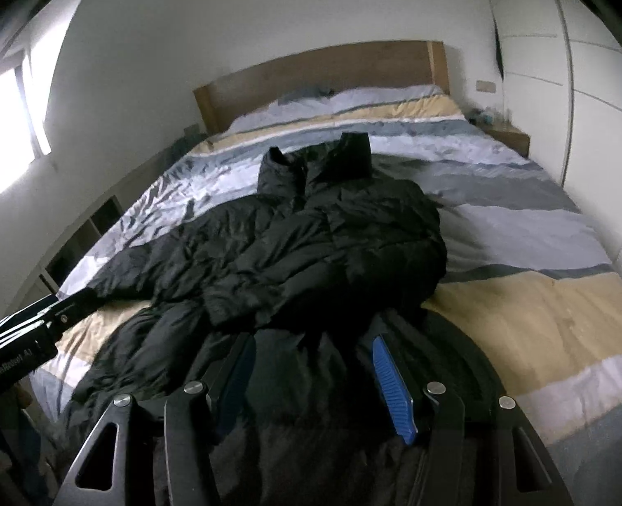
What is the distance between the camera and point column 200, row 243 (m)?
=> Around 0.480 m.
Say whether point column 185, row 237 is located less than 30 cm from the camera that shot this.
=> No.
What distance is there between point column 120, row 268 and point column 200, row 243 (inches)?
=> Somewhere around 9.1 in.
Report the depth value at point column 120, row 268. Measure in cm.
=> Maybe 47.4 cm.
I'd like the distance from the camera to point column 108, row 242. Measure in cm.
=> Roughly 76.0 cm from the viewpoint.
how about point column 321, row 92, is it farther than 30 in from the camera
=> Yes.
